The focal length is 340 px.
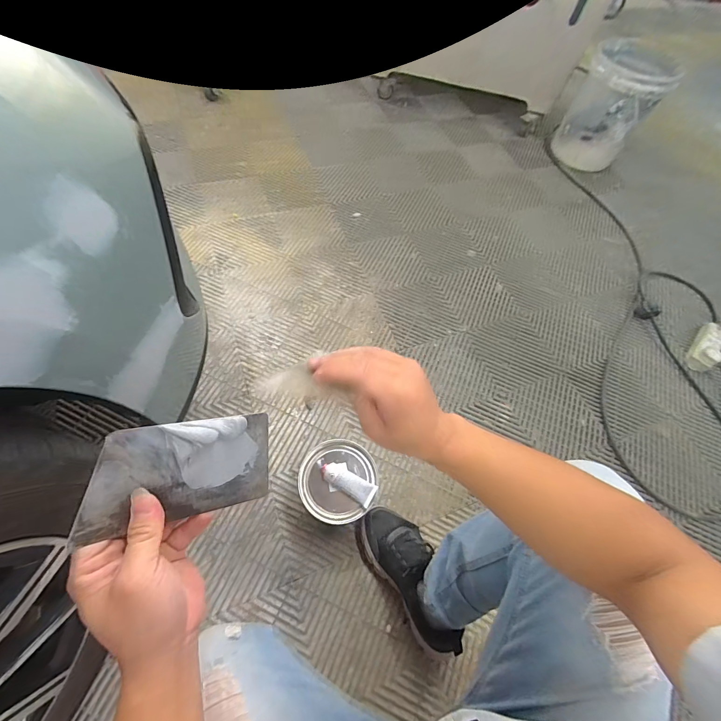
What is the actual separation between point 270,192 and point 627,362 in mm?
1213

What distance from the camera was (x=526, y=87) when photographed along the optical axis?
127.5 cm

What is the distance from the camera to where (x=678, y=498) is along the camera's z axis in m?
0.785

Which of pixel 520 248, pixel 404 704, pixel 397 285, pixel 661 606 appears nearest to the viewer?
pixel 661 606

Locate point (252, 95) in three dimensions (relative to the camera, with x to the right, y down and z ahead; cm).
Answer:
(-44.0, -108.1, 138.8)

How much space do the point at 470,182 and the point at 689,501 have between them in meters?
1.124

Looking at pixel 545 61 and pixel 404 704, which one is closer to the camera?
pixel 404 704

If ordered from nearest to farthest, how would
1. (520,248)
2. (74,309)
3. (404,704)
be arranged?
(74,309) → (404,704) → (520,248)

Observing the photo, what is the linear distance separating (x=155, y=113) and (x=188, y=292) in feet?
3.602

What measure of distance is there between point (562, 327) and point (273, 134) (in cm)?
123.4

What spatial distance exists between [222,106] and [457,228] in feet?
3.420

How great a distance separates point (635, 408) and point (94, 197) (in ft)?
3.812

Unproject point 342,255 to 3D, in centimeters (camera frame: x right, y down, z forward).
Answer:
(-5.6, -32.1, 104.3)

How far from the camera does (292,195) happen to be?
114.1 cm

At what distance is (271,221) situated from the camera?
1.081 m

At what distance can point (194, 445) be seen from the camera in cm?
25.9

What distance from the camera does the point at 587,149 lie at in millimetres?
1265

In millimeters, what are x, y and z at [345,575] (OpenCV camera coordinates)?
(-29, 422, 668)

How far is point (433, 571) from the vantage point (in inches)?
22.15

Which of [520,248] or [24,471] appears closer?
[24,471]

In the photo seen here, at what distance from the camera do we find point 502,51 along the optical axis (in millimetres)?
1238

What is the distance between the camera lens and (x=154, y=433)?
0.812 ft
